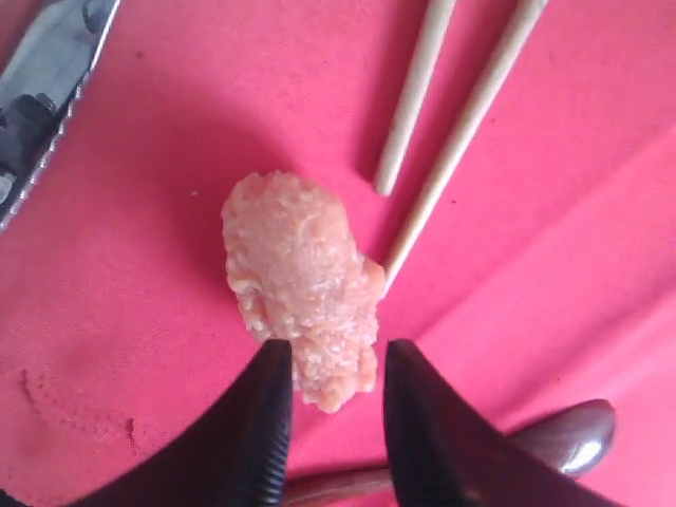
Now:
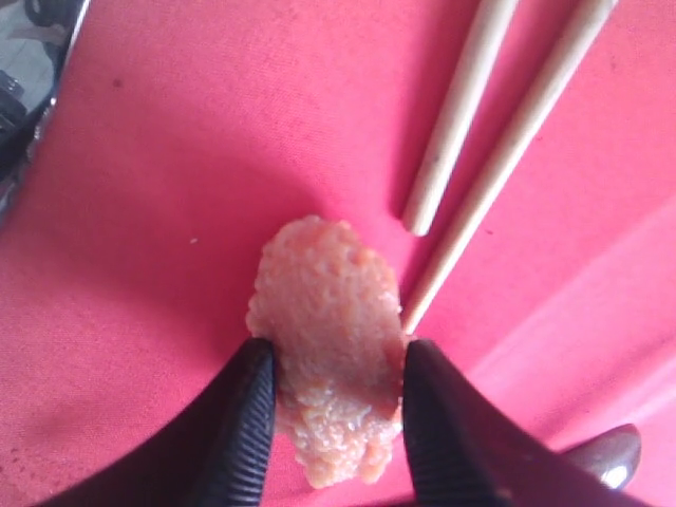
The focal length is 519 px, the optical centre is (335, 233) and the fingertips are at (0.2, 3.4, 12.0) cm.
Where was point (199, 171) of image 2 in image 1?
[202, 133]
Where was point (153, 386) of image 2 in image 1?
[159, 325]
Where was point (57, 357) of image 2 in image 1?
[81, 294]
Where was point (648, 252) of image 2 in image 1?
[599, 226]
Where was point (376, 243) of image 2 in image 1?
[348, 201]
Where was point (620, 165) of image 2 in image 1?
[566, 144]
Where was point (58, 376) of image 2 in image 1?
[81, 312]
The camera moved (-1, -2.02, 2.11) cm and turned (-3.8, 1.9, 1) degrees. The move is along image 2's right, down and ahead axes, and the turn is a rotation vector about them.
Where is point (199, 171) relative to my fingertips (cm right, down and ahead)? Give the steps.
In image 1: (202, 133)
Lens distortion: small
Corrected for the turn = (202, 133) rotated by (3.8, -1.9, -1) degrees = (179, 98)
Parallax in y = 98 - 171 = -73 px
Pixels from centre = 98 - 233 = -135 px
Depth = (focal length * move down - pixels from centre * move ahead) / parallax = (519 * (-2.02) - (-135) * 2.11) / (-73) = (-1048.38 - (-284.85)) / (-73) = -763.53 / (-73) = 10.5 cm
Right of the camera = (x - centre x) * depth / focal length = (199 - 335) * 10.5 / 519 = -2.8 cm
Down from the camera = (y - centre y) * depth / focal length = (171 - 233) * 10.5 / 519 = -1.3 cm
Offset = (right, down, depth) - fingertips = (-2.8, -1.3, 10.5) - (0.2, 3.4, 12.0) = (-3.0, -4.7, -1.5) cm
Between the fingers? no
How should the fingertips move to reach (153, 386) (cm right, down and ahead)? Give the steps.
In image 1: (159, 325)
Lens distortion: small
Corrected for the turn = (159, 325) rotated by (3.8, -1.9, -1) degrees = (143, 294)
Parallax in y = 294 - 386 = -92 px
Pixels from centre = 294 - 233 = 61 px
Depth = (focal length * move down - pixels from centre * move ahead) / parallax = (519 * (-2.02) - 61 * 2.11) / (-92) = (-1048.38 - 128.71) / (-92) = -1177.09 / (-92) = 12.8 cm
Right of the camera = (x - centre x) * depth / focal length = (153 - 335) * 12.8 / 519 = -4.5 cm
Down from the camera = (y - centre y) * depth / focal length = (386 - 233) * 12.8 / 519 = 3.8 cm
Offset = (right, down, depth) - fingertips = (-4.5, 3.8, 12.8) - (0.2, 3.4, 12.0) = (-4.7, 0.4, 0.8) cm
Between the fingers? maybe
